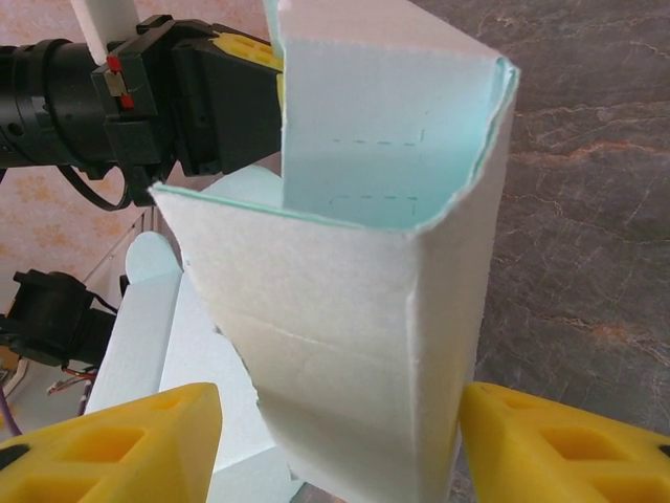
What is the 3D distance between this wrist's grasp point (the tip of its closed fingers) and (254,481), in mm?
96

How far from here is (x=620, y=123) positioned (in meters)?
0.239

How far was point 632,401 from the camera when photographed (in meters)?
0.178

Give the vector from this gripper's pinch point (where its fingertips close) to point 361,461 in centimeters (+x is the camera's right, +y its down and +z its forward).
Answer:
(0.4, 1.1, -0.5)

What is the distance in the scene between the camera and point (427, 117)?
69 millimetres

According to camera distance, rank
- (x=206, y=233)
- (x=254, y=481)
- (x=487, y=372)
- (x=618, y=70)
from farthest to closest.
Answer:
(x=618, y=70)
(x=487, y=372)
(x=254, y=481)
(x=206, y=233)

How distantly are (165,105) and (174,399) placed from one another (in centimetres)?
13.9

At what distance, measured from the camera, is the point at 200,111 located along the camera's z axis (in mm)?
187

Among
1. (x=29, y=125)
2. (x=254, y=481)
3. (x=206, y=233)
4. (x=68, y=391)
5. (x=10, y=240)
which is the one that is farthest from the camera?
(x=10, y=240)

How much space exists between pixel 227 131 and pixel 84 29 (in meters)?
0.067

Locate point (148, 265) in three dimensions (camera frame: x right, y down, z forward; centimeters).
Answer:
(-11.9, 1.1, 25.4)

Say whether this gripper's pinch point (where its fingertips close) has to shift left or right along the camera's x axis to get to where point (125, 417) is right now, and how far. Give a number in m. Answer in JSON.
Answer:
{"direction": "left", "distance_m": 0.039}

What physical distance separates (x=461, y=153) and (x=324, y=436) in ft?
0.215

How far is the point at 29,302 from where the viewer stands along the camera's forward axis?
1.362 ft

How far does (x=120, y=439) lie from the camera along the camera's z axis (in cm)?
7.2

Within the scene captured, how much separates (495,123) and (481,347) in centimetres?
19.4

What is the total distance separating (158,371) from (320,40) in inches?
7.46

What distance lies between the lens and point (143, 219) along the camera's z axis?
0.723m

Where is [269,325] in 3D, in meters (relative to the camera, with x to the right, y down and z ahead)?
(-0.012, 0.013, 0.070)

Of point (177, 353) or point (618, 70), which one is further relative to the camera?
point (618, 70)

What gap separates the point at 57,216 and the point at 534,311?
0.759 meters

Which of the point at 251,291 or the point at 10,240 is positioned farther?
the point at 10,240

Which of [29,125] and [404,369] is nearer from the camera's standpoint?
[404,369]

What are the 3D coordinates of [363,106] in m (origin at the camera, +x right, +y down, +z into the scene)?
(0.004, -0.024, 0.069)

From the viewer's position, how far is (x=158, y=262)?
0.831 feet

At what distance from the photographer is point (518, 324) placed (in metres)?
0.225

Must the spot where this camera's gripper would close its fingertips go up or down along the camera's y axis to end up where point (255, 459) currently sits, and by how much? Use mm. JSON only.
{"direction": "down", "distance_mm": 46}
